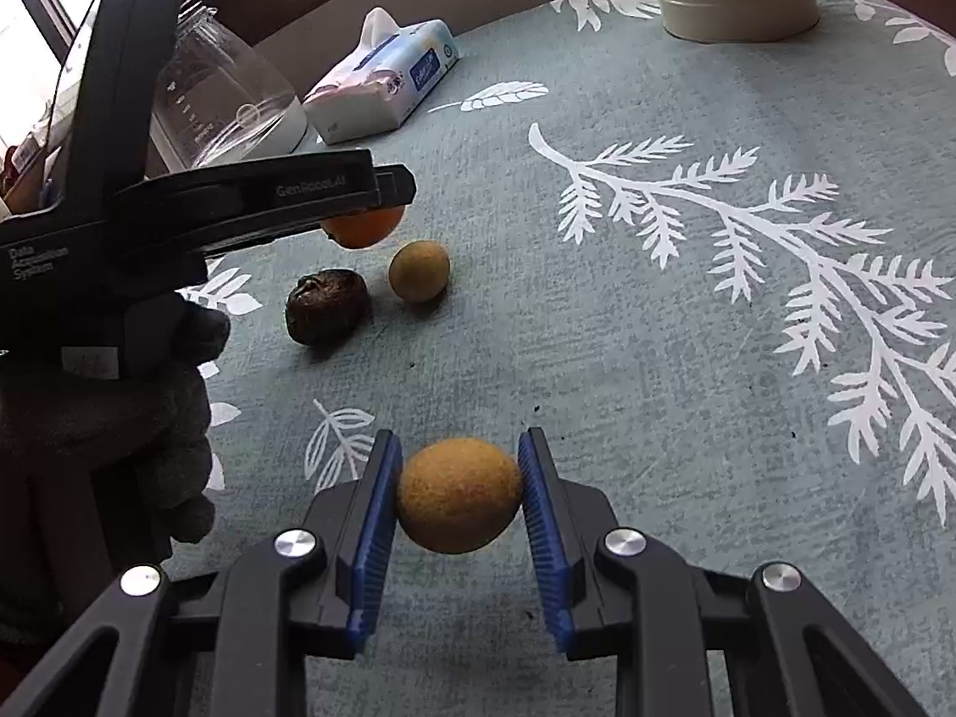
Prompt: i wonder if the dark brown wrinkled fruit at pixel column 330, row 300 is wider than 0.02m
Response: Yes

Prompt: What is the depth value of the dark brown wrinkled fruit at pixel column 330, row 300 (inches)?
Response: 9.2in

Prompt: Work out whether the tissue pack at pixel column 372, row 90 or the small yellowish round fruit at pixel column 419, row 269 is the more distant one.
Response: The tissue pack

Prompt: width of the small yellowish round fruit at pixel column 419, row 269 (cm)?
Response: 2.6cm

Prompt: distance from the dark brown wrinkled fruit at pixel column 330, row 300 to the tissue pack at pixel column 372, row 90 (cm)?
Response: 21.8cm

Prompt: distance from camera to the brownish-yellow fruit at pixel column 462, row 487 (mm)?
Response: 100mm

